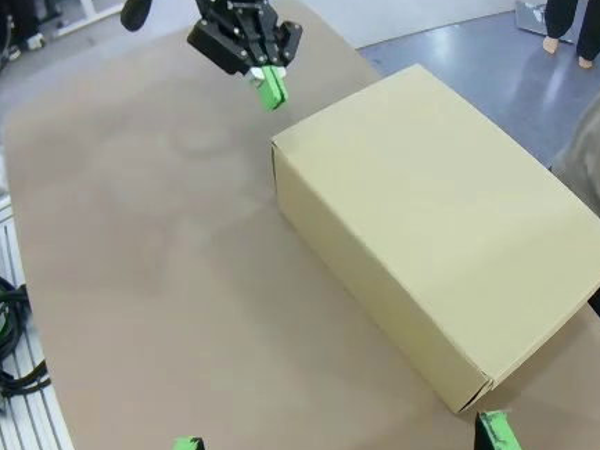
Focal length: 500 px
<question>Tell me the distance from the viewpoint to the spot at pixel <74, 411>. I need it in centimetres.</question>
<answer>49.7</answer>
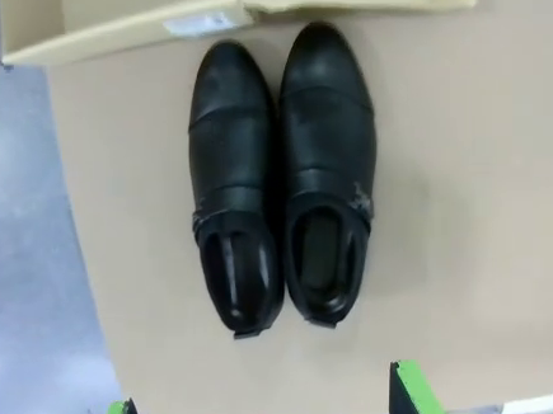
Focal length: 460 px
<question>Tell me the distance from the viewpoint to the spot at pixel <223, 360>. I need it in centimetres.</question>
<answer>52.0</answer>
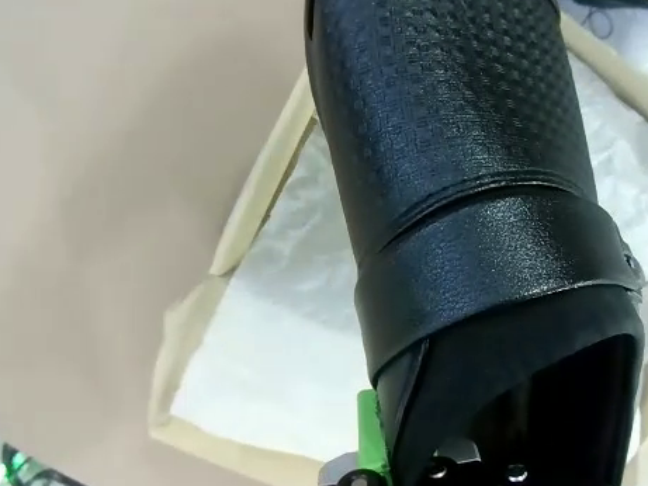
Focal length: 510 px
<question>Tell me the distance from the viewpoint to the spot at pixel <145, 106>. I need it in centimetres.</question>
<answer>35.4</answer>
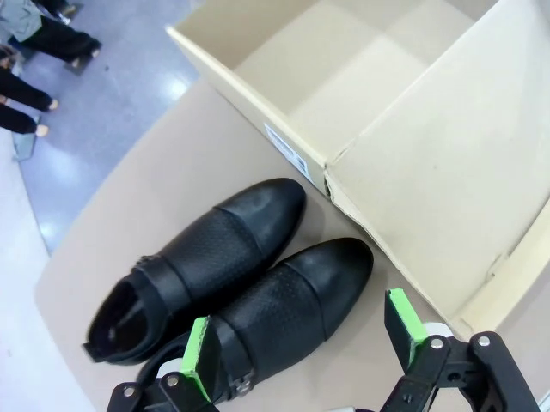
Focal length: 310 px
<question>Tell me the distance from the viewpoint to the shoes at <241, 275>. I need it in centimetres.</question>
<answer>27.7</answer>
